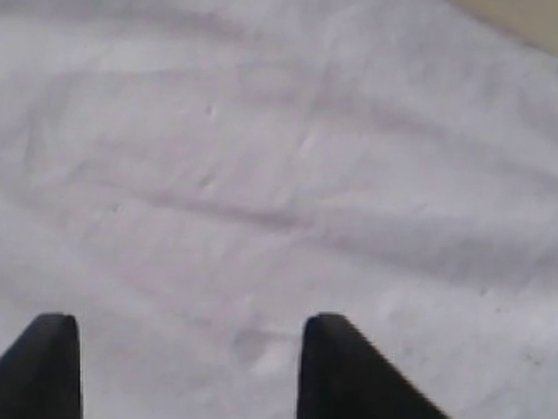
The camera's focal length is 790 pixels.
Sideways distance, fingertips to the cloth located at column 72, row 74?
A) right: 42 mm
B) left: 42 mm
B

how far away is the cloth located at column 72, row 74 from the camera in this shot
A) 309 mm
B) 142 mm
A

